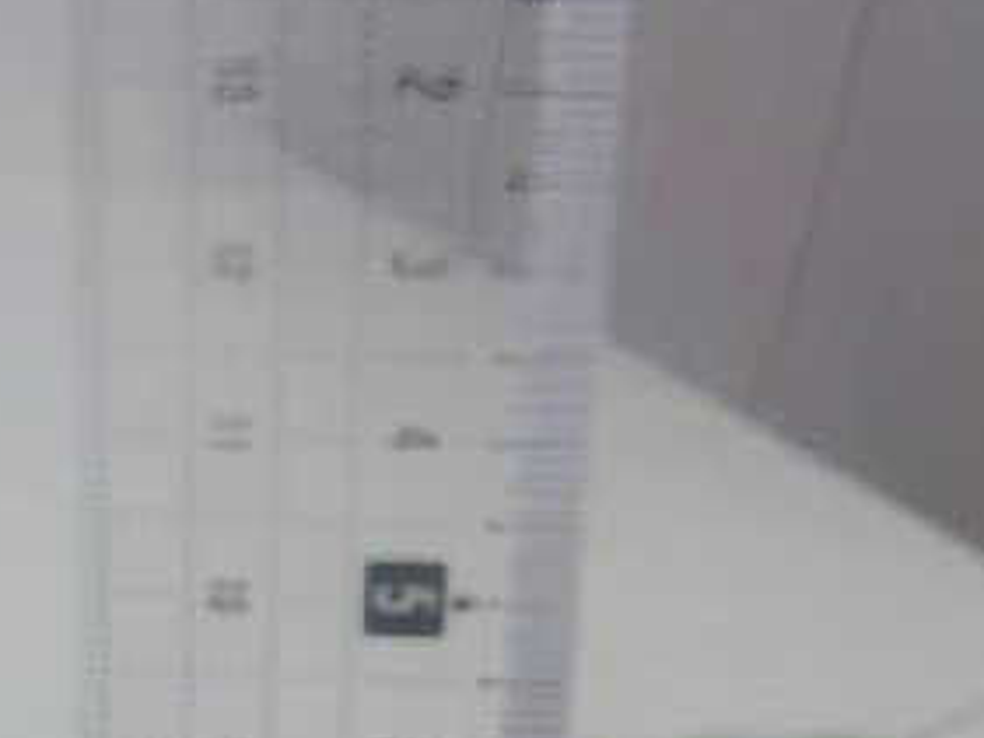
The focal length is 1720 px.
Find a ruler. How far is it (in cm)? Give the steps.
Pixel: (334, 372)
Edge pixels: (86, 496), (579, 517)
Span in the image = sqrt((579 - 86)^2 + (517 - 496)^2) = 493 px
Real span: about 3.0 cm
Distance = focal length * real span / span in the image = 1720 * 3.0 / 493 = 10.5 cm
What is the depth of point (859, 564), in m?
0.672
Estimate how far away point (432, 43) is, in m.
0.099
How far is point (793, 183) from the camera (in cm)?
129.6
